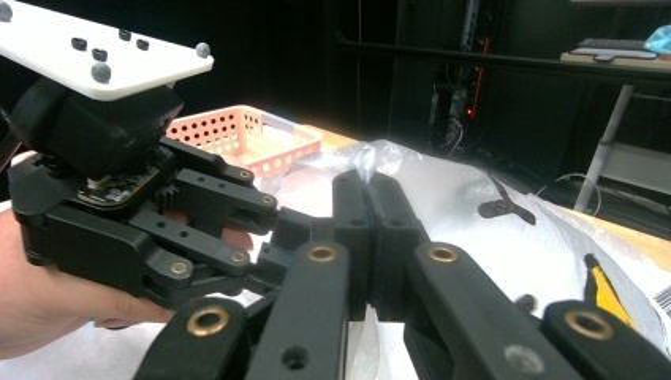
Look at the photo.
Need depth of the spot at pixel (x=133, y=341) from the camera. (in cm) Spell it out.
Twenty-seven centimetres
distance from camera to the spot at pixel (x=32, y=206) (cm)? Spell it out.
Twelve centimetres
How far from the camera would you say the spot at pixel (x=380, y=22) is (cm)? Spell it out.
One hundred forty-six centimetres
